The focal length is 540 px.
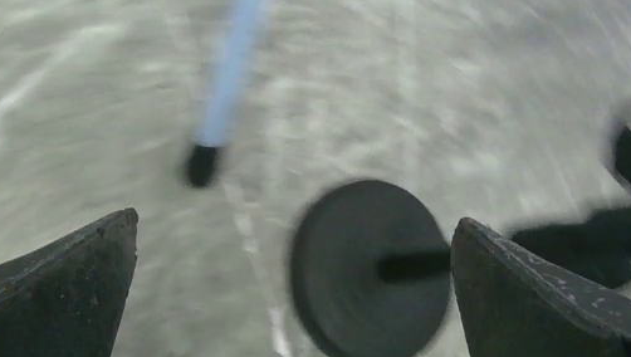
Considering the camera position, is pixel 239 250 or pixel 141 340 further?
pixel 239 250

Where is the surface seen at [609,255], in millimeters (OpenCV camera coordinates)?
(110, 29, 203)

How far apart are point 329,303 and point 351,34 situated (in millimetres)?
186

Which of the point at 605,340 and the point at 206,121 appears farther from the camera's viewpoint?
the point at 206,121

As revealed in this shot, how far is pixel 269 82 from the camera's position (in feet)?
1.109

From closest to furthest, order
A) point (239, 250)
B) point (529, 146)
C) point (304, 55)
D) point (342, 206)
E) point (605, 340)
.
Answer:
1. point (605, 340)
2. point (239, 250)
3. point (342, 206)
4. point (304, 55)
5. point (529, 146)

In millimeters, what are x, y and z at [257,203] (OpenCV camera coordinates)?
(-34, 14, 315)

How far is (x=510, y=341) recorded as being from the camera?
0.106 m

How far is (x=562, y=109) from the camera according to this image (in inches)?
18.87

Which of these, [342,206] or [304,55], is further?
[304,55]

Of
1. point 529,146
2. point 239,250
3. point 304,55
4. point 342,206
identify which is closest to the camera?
point 239,250

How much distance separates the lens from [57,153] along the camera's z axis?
26.8cm

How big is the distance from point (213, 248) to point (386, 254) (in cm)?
10.5

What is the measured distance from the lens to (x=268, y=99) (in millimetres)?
334

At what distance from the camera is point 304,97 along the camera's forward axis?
1.142 feet

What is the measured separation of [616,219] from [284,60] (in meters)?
0.216

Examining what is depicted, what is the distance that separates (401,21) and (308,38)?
0.087 m

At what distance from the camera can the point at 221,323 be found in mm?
290

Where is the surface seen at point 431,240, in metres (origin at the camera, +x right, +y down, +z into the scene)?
(0.076, 0.040, 0.355)

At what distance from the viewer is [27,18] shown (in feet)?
0.903

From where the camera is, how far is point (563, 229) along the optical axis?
0.215 meters

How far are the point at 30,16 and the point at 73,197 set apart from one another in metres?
0.098

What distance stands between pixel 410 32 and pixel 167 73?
0.193 m
